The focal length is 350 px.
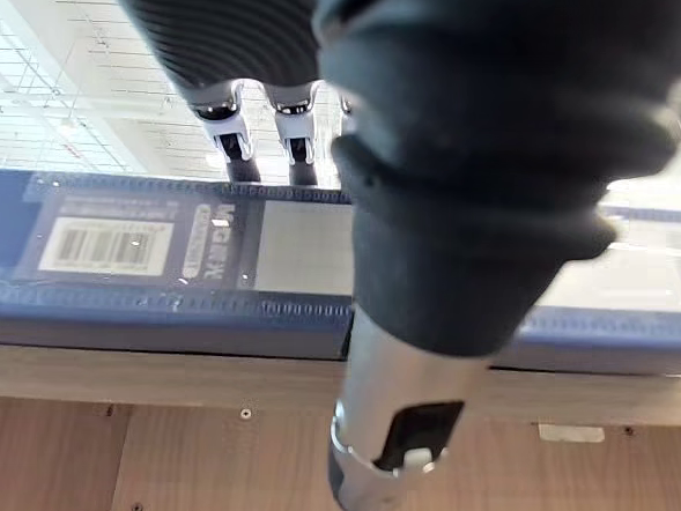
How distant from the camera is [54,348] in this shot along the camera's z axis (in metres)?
0.126

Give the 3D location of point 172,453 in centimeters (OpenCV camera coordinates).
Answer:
(-16.3, 19.4, 34.3)

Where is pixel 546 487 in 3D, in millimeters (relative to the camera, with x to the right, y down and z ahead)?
(205, 230, 343)

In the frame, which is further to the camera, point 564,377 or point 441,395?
point 564,377

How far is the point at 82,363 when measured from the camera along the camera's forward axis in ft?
0.413

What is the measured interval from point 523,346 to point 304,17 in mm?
89

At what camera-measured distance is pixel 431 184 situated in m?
0.048

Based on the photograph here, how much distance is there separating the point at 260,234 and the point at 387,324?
0.227ft

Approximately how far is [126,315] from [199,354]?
0.028 meters

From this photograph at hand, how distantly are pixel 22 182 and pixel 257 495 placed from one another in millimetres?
330

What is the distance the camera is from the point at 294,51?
70mm

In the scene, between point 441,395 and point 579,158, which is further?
point 441,395

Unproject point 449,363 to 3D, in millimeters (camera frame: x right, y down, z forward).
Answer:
(20, 19, 63)

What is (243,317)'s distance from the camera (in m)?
0.110

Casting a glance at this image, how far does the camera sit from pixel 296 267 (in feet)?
0.377

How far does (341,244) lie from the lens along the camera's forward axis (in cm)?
11.4

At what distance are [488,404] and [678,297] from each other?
0.055 m

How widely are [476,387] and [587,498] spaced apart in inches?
15.06

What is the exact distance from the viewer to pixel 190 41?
2.61 inches

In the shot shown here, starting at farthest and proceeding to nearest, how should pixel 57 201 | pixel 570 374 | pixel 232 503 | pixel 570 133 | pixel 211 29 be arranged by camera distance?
pixel 232 503, pixel 57 201, pixel 570 374, pixel 211 29, pixel 570 133

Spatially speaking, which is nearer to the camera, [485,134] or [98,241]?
[485,134]

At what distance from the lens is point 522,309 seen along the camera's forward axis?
0.058 m

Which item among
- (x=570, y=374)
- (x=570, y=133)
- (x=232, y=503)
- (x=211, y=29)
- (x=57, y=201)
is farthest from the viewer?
(x=232, y=503)
